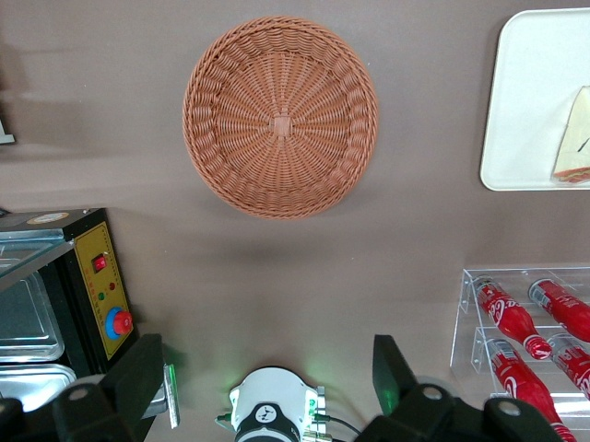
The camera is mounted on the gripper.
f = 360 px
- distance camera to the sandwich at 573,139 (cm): 56.9
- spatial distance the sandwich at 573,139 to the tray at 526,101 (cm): 10.2
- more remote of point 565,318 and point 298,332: point 298,332
